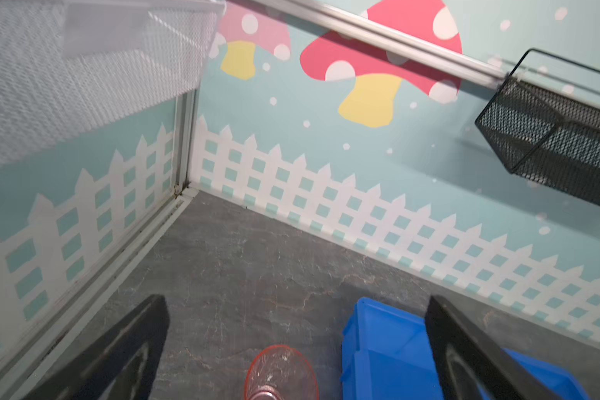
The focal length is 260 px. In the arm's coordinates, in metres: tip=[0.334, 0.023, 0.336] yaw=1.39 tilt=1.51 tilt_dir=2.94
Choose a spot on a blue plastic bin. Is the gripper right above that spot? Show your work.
Blue plastic bin: at (386, 349)
Going straight down, the gripper lands: below the image
Offset right in the image ~ 0.258 m
Offset up in the image ~ 0.167 m
Image right, in the arm's axes = (cos(yaw), sin(yaw)) = (cos(1.39), sin(1.39)) = (0.180, 0.984)
Image up, in the arm's axes = (-sin(yaw), cos(yaw)) = (-0.984, 0.180)
Move = offset right * image right + offset up * image up = 0.258 * (0.180, 0.984) + 0.167 * (-0.984, 0.180) = (-0.118, 0.284) m
Target = tip + move = (0.334, 0.023) + (-0.118, 0.284) = (0.216, 0.307) m
Length of the move = sqrt((-0.118)**2 + 0.284**2) = 0.308 m
Lined up (within 0.02 m)? 0.308 >= 0.02, so no
